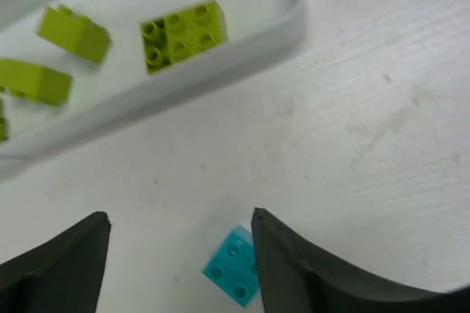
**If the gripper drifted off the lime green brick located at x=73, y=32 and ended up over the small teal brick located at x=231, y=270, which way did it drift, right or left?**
right

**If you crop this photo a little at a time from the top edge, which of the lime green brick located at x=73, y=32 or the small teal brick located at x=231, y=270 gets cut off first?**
the lime green brick

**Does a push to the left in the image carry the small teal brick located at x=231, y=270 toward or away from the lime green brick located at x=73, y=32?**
toward

